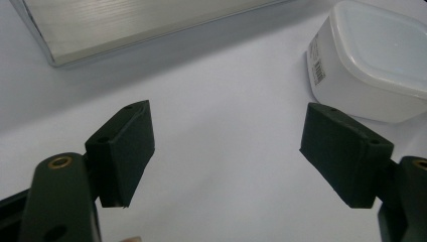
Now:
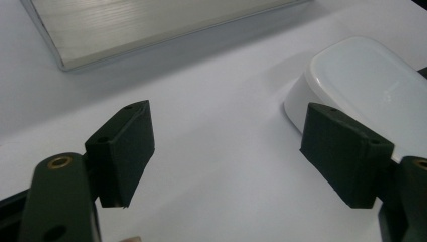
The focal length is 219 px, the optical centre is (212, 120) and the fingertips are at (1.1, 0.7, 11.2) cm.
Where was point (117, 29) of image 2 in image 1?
[112, 22]
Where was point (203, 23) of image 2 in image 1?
[204, 17]
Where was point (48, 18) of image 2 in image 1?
[37, 10]
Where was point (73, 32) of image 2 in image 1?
[63, 25]
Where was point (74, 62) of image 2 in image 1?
[65, 57]
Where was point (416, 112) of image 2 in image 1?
out of view
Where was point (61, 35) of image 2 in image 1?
[51, 29]
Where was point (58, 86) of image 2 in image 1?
[49, 83]
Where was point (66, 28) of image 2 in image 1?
[57, 21]
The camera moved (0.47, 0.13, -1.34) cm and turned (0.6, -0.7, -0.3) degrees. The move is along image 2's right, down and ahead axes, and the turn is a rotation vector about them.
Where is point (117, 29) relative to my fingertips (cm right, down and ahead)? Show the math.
In image 1: (112, 22)
Lens distortion: small
With the camera's turn undone = (112, 22) rotated by (-0.6, 0.7, 0.3) degrees = (116, 25)
Shift in y = 25 - 29 = -4 px, too small to triangulate
Depth ≈ 23.1 cm
Right of the camera = (x - centre x) · depth / focal length = (117 - 212) · 23.1 / 219 = -10.0 cm
Down from the camera = (y - centre y) · depth / focal length = (29 - 120) · 23.1 / 219 = -9.6 cm
Offset = (right, down, depth) - fingertips = (-10.0, -9.6, 23.1) - (1.1, 0.7, 11.2) = (-11.1, -10.3, 11.9) cm
Would the fingertips close on that exact spot? no
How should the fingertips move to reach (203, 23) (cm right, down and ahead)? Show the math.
In image 1: (204, 17)
Lens distortion: small
With the camera's turn undone = (204, 17) rotated by (-0.6, 0.7, 0.3) degrees = (207, 20)
Shift in x = 207 - 203 = 4 px, too small to triangulate
Depth ≈ 26.6 cm
Right of the camera = (x - centre x) · depth / focal length = (203 - 212) · 26.6 / 219 = -1.1 cm
Down from the camera = (y - centre y) · depth / focal length = (23 - 120) · 26.6 / 219 = -11.8 cm
Offset = (right, down, depth) - fingertips = (-1.1, -11.8, 26.6) - (1.1, 0.7, 11.2) = (-2.2, -12.5, 15.4) cm
Would the fingertips close on that exact spot? no
